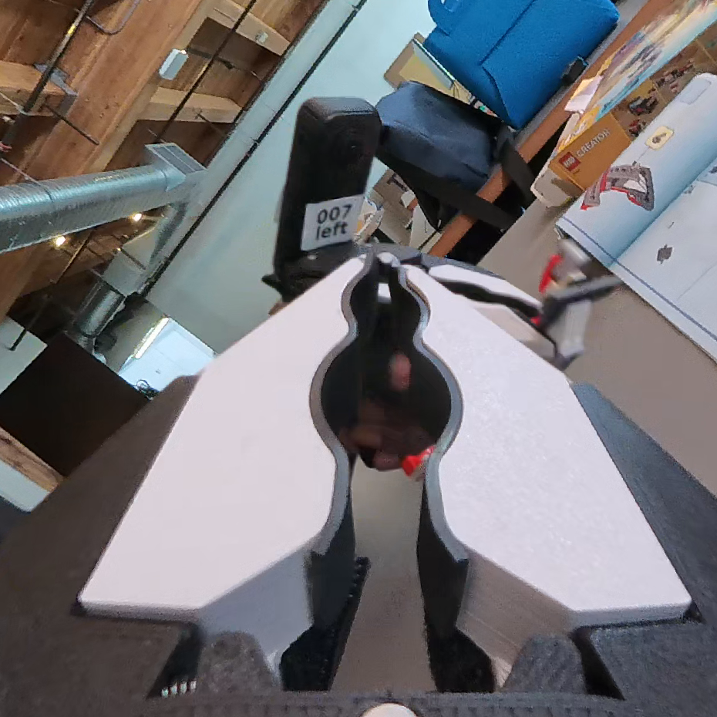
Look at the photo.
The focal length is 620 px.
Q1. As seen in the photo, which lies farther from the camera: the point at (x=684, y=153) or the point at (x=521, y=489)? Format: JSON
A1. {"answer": "point at (x=684, y=153)"}

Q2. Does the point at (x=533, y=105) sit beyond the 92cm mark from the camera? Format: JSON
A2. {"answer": true}

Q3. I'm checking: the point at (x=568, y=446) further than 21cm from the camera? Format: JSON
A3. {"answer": false}

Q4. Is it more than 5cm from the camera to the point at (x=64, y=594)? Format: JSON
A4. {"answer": true}

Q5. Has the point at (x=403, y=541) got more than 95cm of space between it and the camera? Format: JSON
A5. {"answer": false}

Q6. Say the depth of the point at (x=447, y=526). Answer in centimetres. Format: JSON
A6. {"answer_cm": 7.4}

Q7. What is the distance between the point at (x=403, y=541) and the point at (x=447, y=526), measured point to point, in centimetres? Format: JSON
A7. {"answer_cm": 33.7}

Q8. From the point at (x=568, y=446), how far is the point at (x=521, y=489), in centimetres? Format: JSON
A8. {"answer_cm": 1.1}

